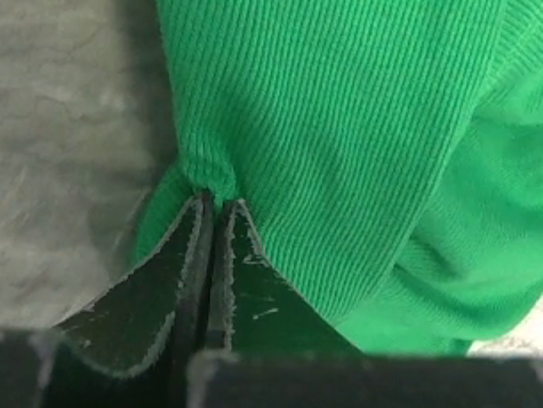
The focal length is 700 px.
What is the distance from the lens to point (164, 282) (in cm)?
9.8

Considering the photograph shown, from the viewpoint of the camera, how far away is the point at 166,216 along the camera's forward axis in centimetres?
16.5

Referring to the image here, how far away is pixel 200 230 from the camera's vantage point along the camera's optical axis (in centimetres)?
12.3

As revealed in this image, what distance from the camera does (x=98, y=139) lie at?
6.33 inches

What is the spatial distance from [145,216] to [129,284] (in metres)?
0.077

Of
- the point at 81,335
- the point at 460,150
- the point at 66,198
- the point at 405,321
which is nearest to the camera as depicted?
the point at 81,335

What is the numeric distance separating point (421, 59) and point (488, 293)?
0.113 meters

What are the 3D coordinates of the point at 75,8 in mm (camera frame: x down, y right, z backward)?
(-42, -42, -144)

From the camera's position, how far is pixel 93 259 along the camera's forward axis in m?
0.175

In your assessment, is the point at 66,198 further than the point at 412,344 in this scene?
No

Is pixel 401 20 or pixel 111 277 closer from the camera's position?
pixel 401 20

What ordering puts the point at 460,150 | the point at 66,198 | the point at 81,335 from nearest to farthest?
the point at 81,335 → the point at 66,198 → the point at 460,150

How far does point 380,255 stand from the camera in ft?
0.536

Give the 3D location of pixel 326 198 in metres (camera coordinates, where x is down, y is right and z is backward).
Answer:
(-0.001, 0.012, -0.156)

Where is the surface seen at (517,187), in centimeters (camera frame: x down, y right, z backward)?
(-0.5, 7.4, -21.4)

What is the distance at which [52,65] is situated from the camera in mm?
146

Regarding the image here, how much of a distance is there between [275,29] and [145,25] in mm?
34

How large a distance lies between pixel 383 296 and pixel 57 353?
0.566ft

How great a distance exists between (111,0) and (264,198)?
55 millimetres

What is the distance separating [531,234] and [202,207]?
5.22 inches

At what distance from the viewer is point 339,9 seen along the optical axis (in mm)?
140

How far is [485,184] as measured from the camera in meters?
0.206

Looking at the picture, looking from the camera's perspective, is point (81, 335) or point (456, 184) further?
point (456, 184)
